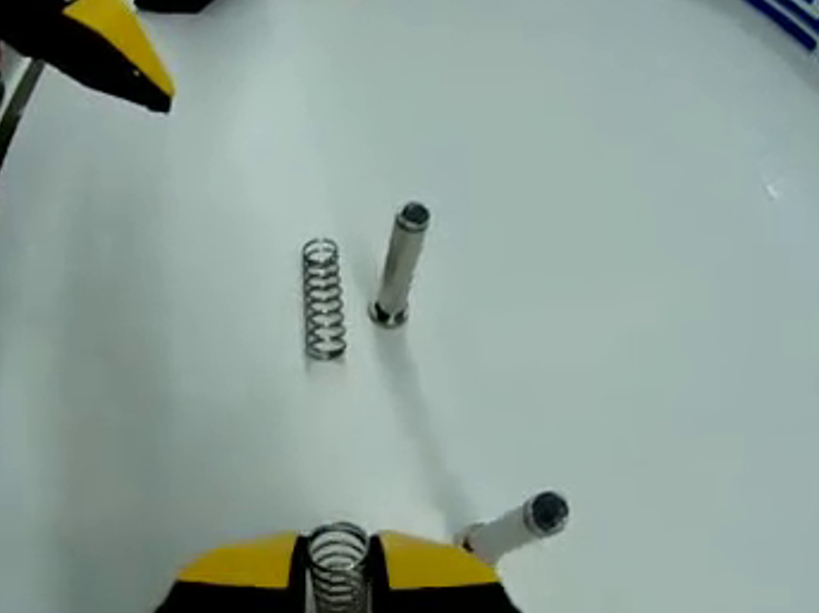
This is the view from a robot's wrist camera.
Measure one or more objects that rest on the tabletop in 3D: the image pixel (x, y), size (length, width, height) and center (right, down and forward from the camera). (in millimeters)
metal pin: [390, 308]; [13, 10, 58]; [-5, -11, 183] mm

